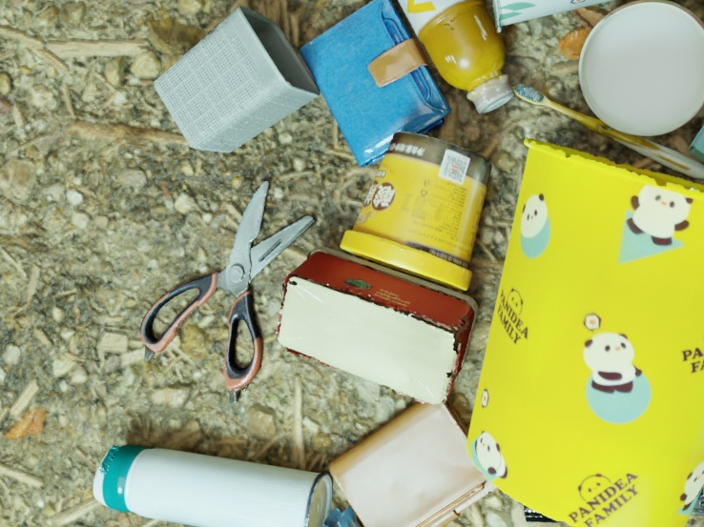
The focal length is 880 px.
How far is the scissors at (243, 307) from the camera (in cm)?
85.9
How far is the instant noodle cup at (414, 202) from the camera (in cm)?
77.3
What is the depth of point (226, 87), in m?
0.778
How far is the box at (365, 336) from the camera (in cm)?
78.1
